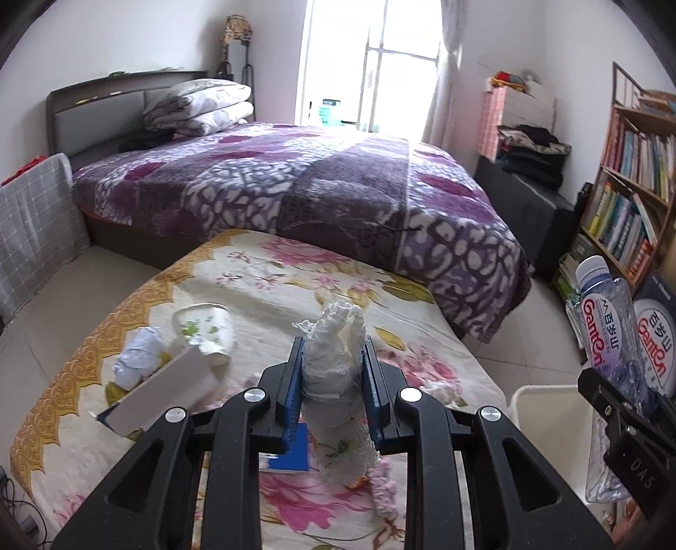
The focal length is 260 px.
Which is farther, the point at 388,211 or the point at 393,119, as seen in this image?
the point at 393,119

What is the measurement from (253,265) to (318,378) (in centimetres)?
38.4

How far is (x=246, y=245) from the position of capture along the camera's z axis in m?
0.507

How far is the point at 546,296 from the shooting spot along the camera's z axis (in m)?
0.947

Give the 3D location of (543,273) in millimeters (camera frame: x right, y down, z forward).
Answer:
(1021, -13, 1019)

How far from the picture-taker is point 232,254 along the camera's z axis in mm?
474

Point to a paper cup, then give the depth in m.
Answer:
(208, 331), 0.294 m

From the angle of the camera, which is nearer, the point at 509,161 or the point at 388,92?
the point at 509,161

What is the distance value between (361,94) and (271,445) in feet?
8.784

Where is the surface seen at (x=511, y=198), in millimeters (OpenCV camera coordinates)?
(1063, -473, 1312)

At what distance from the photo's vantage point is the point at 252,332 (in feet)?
1.128

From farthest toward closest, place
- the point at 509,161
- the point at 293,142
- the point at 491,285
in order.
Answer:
the point at 509,161, the point at 293,142, the point at 491,285

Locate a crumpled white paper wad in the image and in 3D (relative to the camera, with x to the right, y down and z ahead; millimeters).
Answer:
(334, 382), at (-1, 42, 97)

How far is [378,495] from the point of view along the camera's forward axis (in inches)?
7.54

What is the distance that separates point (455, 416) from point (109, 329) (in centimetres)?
45.7

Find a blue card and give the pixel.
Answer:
(290,452)

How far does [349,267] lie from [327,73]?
2.553 meters

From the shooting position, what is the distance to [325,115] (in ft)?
7.785

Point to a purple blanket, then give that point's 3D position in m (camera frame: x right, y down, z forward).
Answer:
(295,180), at (-0.099, -0.220, 0.582)

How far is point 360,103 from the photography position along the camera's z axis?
6.967 ft

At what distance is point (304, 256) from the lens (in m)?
0.495

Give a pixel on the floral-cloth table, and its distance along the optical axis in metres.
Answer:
[295, 271], 0.450 metres

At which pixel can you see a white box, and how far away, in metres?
(167, 390), 0.207 metres
